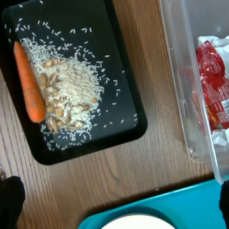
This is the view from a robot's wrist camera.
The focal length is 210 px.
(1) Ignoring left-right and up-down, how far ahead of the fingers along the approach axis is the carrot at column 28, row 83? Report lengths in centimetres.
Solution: 24.1
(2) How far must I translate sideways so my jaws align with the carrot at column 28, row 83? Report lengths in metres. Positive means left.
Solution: 0.149
